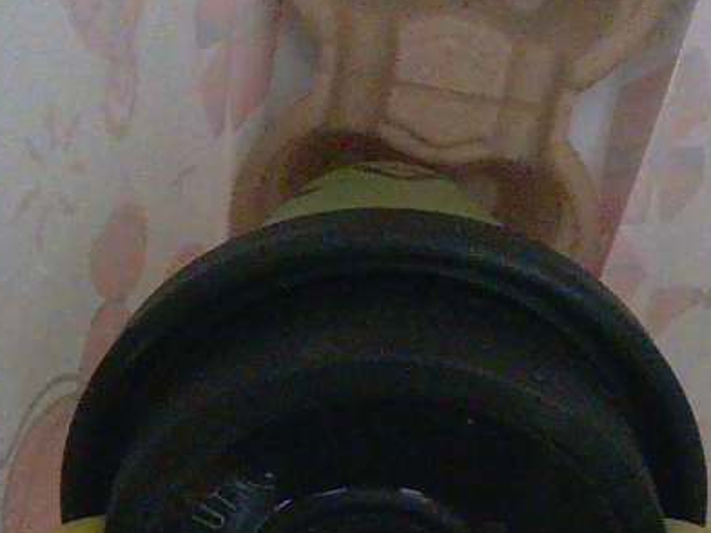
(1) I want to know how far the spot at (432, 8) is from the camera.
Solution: Approximately 7.6 inches.
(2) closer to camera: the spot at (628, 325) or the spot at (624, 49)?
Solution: The spot at (628, 325) is the nearer one.
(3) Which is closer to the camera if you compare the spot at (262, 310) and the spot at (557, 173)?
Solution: The closer one is the spot at (262, 310).
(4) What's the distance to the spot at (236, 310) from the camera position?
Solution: 3.5 inches, roughly.
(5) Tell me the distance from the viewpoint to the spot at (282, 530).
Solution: 3.1 inches or so.
